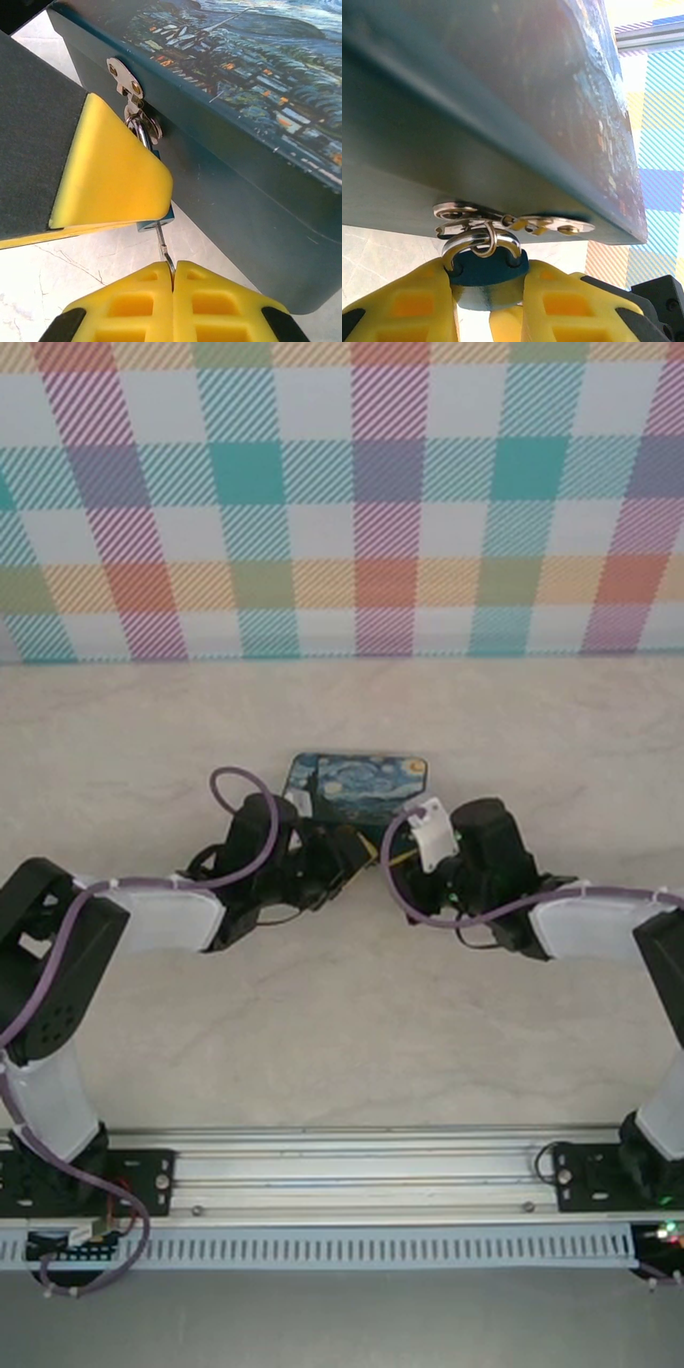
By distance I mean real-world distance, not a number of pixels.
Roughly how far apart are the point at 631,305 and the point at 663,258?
2.063 ft

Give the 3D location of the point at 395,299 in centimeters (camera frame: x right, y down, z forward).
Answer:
(-2.8, 3.1, 6.4)

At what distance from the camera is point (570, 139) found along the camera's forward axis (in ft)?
0.207

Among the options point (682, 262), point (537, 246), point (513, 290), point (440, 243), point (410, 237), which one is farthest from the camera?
point (682, 262)

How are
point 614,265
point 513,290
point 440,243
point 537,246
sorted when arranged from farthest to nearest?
point 614,265 → point 537,246 → point 440,243 → point 513,290

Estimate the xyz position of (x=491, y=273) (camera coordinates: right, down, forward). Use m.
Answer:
(-0.006, 0.029, 0.078)

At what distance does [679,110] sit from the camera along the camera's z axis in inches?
24.80

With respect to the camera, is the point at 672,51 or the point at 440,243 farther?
the point at 672,51

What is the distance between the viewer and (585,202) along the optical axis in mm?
68

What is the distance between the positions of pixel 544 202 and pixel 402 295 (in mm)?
42

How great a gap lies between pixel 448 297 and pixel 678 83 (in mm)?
716

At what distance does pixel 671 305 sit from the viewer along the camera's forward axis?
0.480 feet

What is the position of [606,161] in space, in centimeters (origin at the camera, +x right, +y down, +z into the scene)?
(2.8, -0.3, 8.6)

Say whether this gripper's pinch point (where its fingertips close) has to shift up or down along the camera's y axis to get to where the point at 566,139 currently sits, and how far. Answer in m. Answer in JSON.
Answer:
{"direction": "up", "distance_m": 0.042}

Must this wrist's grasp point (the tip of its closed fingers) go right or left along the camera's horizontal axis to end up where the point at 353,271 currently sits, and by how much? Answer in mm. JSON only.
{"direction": "left", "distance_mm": 66}

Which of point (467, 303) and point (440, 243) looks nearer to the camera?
point (467, 303)

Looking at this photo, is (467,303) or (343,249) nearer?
(467,303)

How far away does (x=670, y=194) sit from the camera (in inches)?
24.32

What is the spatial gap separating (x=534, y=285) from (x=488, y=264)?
15 mm

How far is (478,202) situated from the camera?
65mm

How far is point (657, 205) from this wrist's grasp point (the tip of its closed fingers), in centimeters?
62.0

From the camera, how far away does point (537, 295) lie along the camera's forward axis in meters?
0.070

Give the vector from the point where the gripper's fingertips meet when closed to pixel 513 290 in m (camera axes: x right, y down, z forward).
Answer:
(0.008, -0.004, -0.019)

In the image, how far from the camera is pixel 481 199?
63mm

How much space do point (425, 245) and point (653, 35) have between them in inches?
26.95

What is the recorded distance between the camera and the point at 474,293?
0.253 feet

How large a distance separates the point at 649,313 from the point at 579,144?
10.6cm
